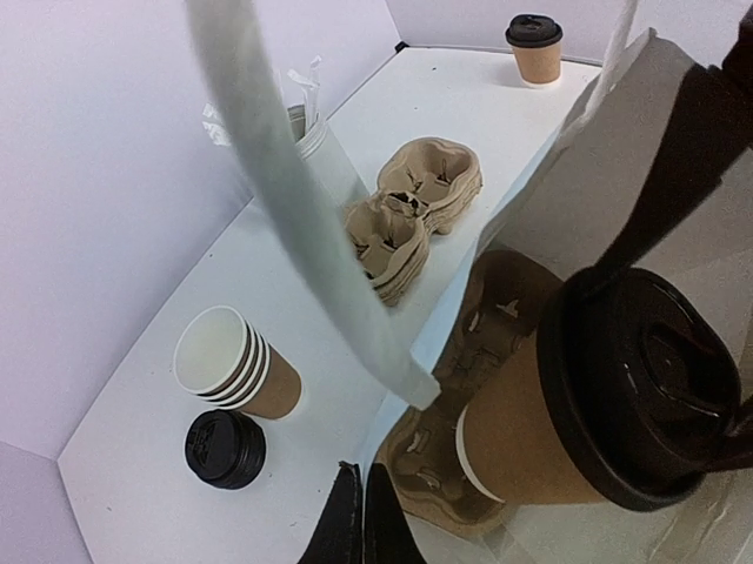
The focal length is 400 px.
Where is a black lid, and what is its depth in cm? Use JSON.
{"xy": [226, 445], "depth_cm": 37.9}
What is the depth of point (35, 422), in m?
0.498
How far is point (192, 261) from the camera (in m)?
0.658
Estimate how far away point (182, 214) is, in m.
0.618
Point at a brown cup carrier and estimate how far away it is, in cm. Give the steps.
Pixel: (430, 181)
Edges: (363, 268), (456, 143)
Size in the image = sqrt((456 - 363)^2 + (268 - 143)^2) = 156 px
Real size: about 18.1 cm
Depth = focal length * real size / size in the image = 400 * 18.1 / 156 = 46.4 cm
